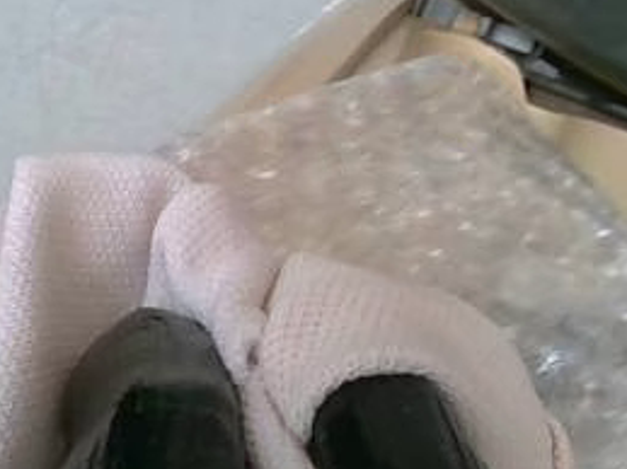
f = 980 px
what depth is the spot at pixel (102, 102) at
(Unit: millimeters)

729

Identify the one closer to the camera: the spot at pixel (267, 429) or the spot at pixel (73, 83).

spot at pixel (267, 429)

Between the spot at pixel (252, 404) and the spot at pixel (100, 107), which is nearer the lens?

spot at pixel (252, 404)

